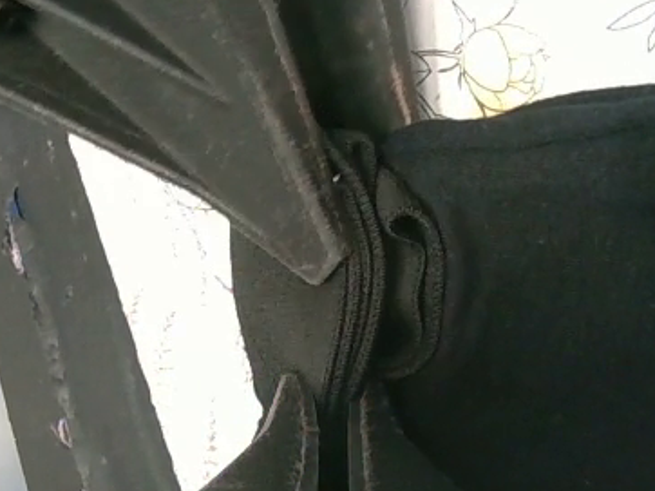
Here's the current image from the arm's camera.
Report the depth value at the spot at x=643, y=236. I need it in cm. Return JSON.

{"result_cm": 11}

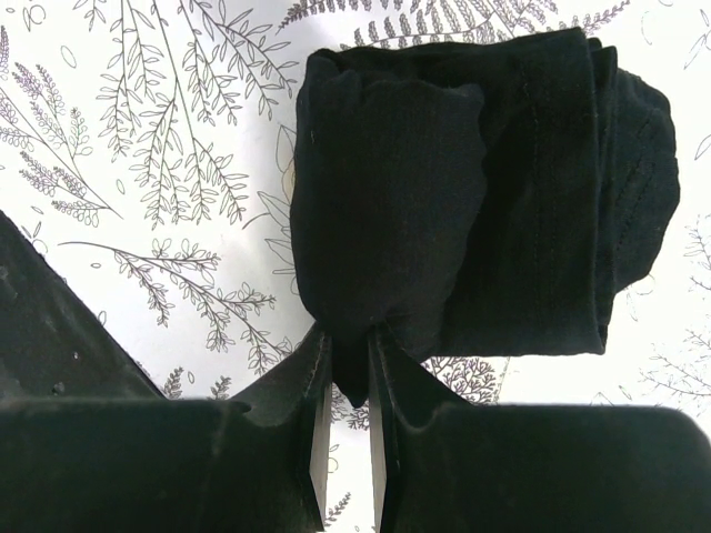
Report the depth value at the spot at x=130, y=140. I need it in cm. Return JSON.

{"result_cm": 16}

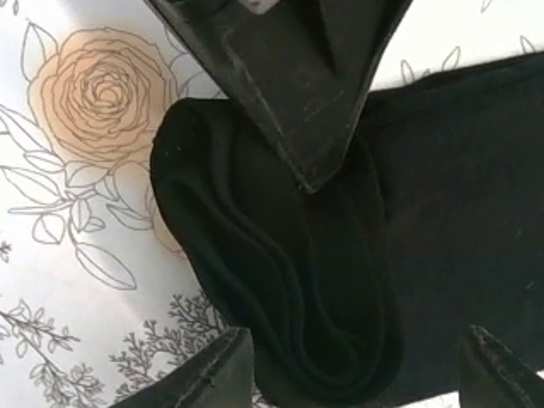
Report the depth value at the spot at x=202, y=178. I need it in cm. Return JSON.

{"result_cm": 17}

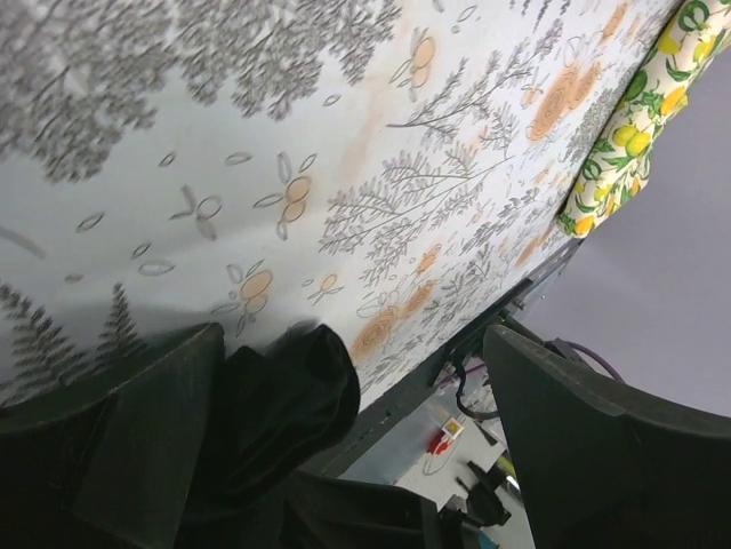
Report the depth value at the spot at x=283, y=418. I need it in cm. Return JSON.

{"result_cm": 15}

